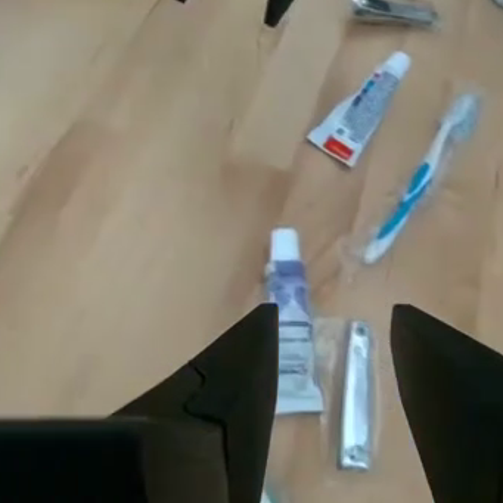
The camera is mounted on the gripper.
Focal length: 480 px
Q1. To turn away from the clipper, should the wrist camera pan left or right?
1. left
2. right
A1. 1

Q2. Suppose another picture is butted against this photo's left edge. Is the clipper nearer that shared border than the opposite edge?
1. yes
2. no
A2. 2

